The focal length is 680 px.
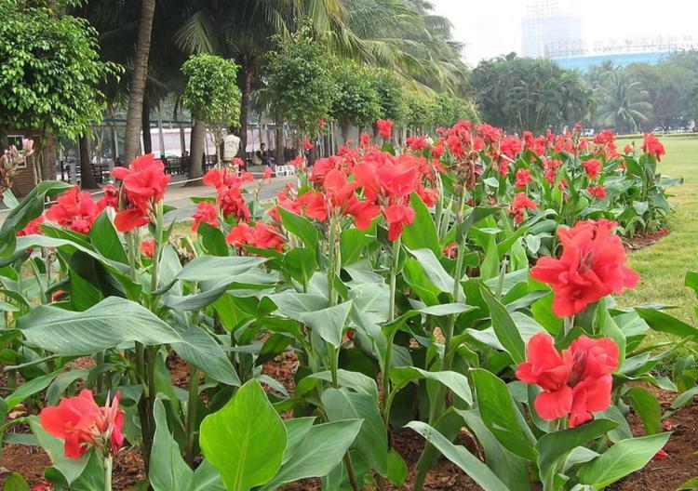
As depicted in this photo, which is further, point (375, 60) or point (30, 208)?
point (375, 60)

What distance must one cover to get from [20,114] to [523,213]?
8269 mm

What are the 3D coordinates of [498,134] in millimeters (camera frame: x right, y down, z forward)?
(1211, -901, 5500)

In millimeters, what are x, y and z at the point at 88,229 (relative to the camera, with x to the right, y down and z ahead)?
(-720, -45, 1878)

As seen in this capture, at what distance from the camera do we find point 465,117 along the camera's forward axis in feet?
121

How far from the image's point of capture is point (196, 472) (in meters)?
1.21

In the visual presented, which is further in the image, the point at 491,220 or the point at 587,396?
the point at 491,220

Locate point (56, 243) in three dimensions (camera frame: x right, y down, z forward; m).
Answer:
(-0.60, 0.00, 1.39)

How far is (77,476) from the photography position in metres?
1.02

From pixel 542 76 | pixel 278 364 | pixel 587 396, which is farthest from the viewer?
pixel 542 76

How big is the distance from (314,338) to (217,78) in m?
12.8

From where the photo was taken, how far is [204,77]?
44.9 feet

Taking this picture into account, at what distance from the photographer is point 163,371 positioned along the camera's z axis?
166 cm

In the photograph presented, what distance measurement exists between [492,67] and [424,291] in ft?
187

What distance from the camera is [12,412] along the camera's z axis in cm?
257

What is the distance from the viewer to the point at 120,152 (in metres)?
50.1

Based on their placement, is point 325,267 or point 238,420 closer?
point 238,420

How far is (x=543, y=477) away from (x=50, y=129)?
9.93 m

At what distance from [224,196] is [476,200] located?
280cm

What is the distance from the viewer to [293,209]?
6.57 feet

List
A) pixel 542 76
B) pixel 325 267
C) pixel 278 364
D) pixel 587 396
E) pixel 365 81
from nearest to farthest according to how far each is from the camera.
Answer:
pixel 587 396, pixel 325 267, pixel 278 364, pixel 365 81, pixel 542 76

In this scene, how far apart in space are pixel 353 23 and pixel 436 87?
17.3 metres

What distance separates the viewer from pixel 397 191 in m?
1.45
